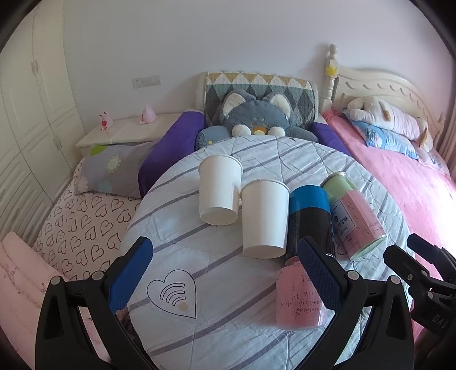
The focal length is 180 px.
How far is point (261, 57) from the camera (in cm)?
87.3
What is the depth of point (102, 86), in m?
1.067
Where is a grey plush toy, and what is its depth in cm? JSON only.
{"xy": [244, 116], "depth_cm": 83.7}
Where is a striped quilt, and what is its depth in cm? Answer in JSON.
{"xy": [201, 306], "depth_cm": 16.8}
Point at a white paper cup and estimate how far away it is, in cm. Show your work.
Pixel: (221, 172)
Opposite edges: (220, 154), (220, 225)
Span in the image = 225 - 154 = 71 px
True span: about 10.3 cm
Distance = focal length * true span / span in the image = 180 * 10.3 / 71 = 26.1 cm
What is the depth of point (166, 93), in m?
1.120
